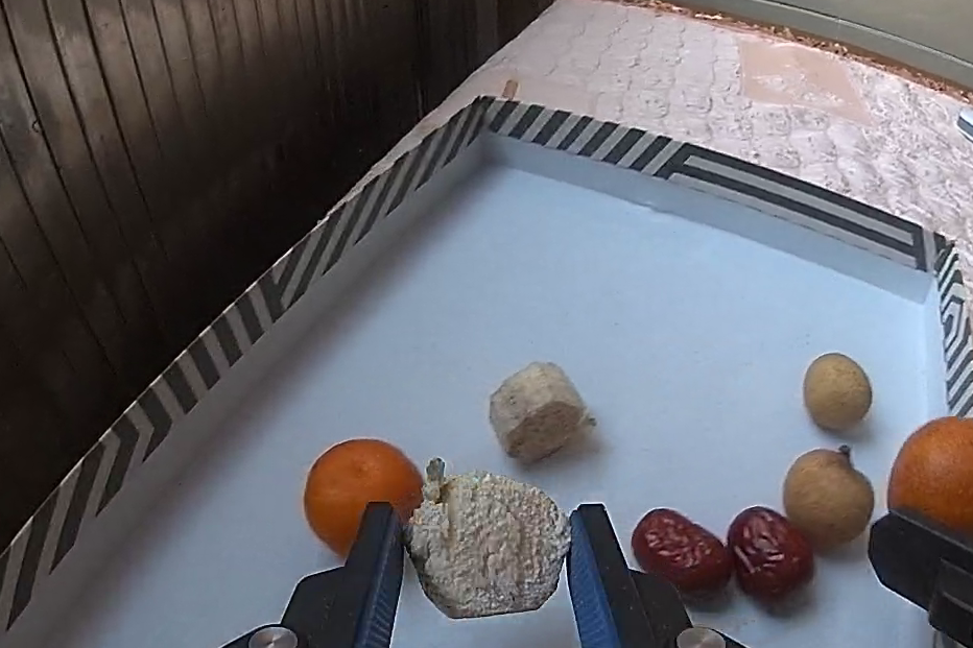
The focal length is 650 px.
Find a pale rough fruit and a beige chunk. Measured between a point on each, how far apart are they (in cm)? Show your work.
Pale rough fruit: pixel (834, 384), depth ≈ 18.0 cm
Beige chunk: pixel (487, 540), depth ≈ 11.4 cm
Difference in the image plane ≈ 11.3 cm
Depth difference = 18.0 − 11.4 = 6.6 cm
Total distance = √(difference in the image plane² + depth difference²) = √(11.3² + 6.6²) = 13.1 cm
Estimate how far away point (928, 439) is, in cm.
11.2
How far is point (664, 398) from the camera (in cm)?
20.4
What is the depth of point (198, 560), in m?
0.17
